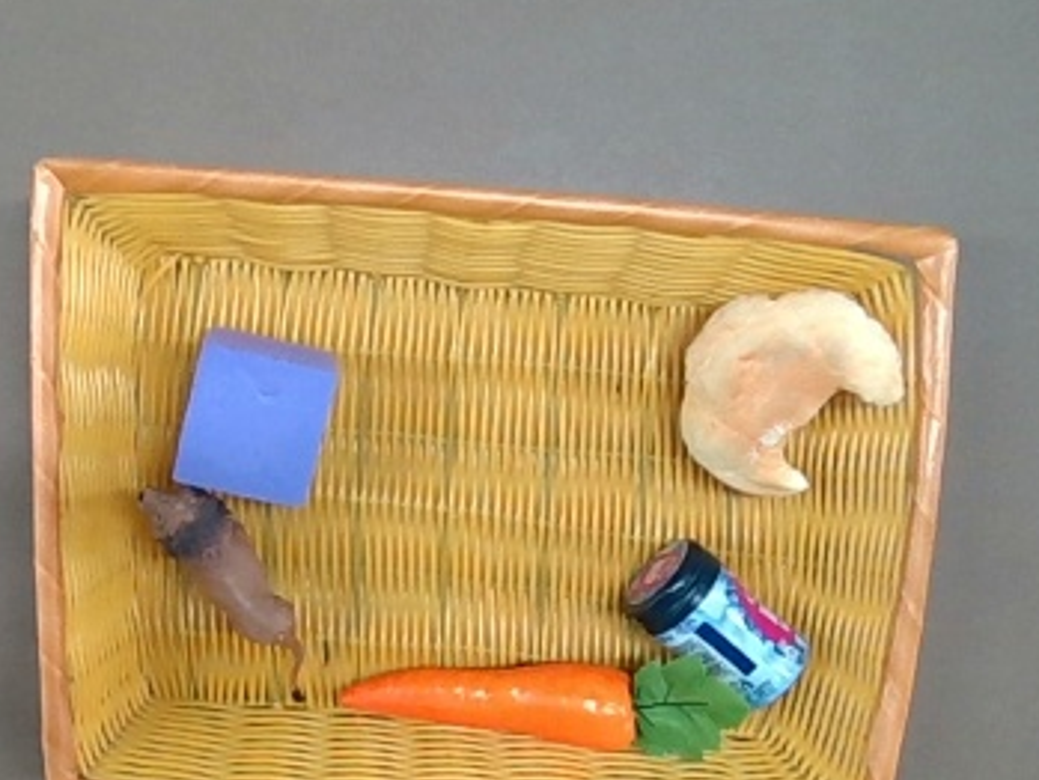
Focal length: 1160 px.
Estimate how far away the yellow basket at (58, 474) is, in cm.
50.9
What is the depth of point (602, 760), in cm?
56.2
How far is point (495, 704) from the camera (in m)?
0.560
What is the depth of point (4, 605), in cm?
56.9
